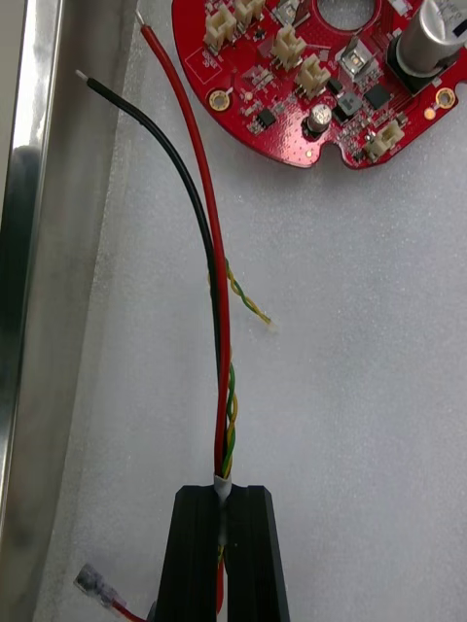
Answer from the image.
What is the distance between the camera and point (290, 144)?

11.4cm

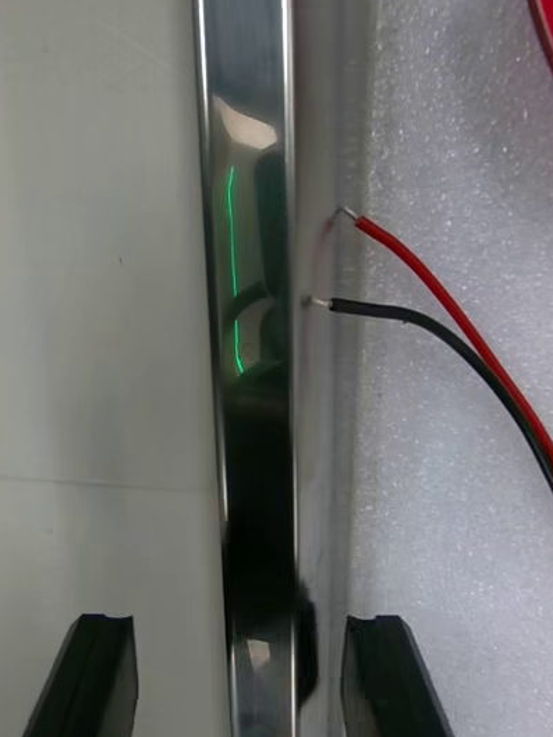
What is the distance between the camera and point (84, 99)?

9.3cm

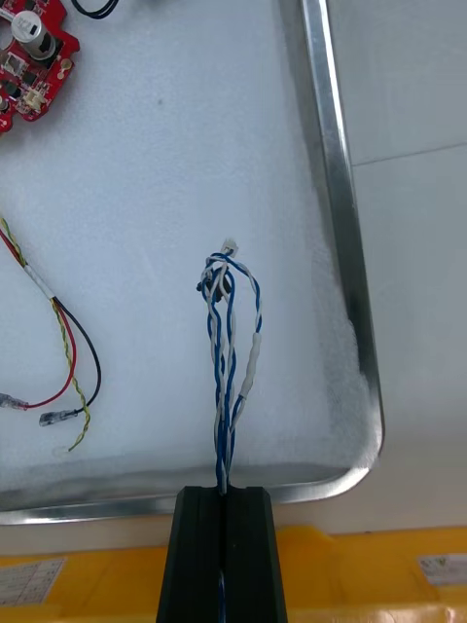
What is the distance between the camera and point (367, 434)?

20.2cm

